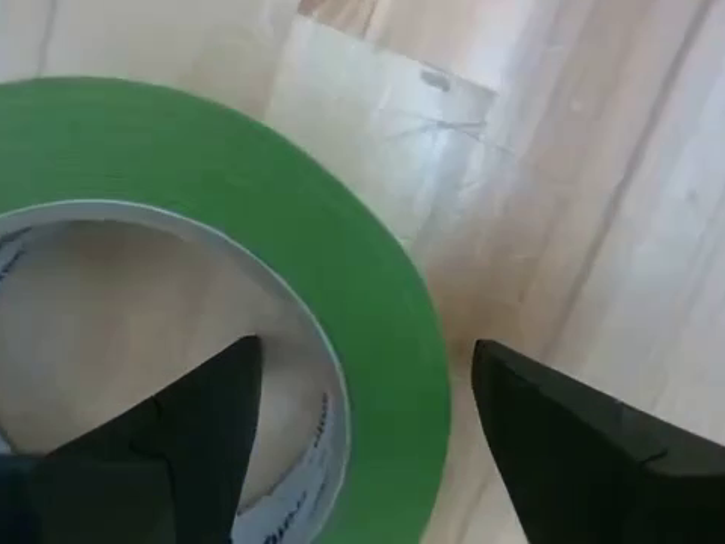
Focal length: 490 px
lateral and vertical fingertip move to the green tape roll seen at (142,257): 0.049 m to the left; 0.022 m up
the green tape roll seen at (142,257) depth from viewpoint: 0.105 m
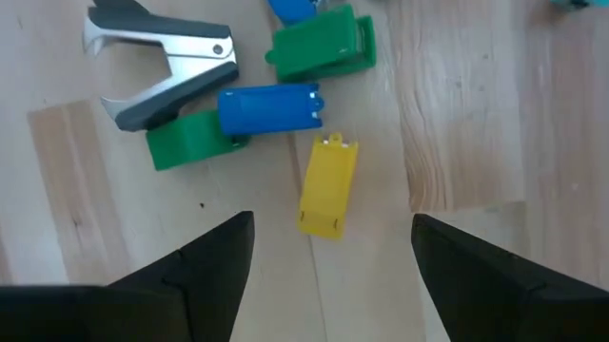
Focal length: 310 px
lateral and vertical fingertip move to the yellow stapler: 0.002 m to the left; 0.011 m up
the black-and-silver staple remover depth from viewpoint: 0.122 m
